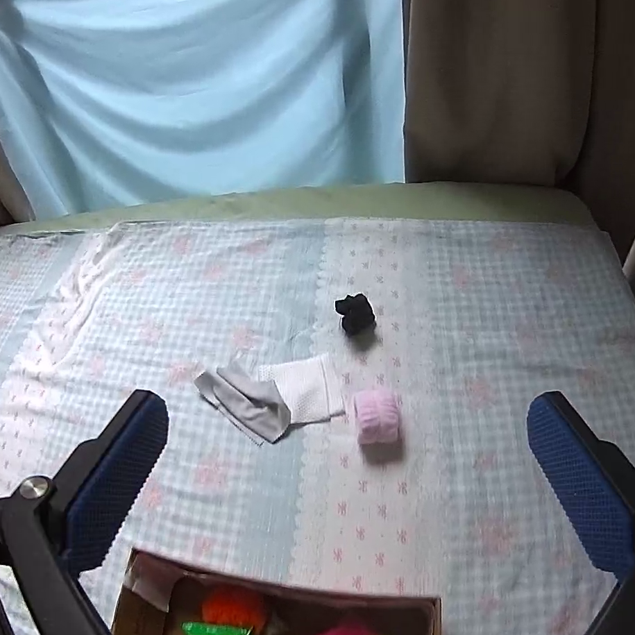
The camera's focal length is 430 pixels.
* **estimated width of the pink scrunchie at x=377, y=409:** 2.1 inches
* **the light blue sheet at x=234, y=52 or the pink scrunchie at x=377, y=409 farther away:** The light blue sheet
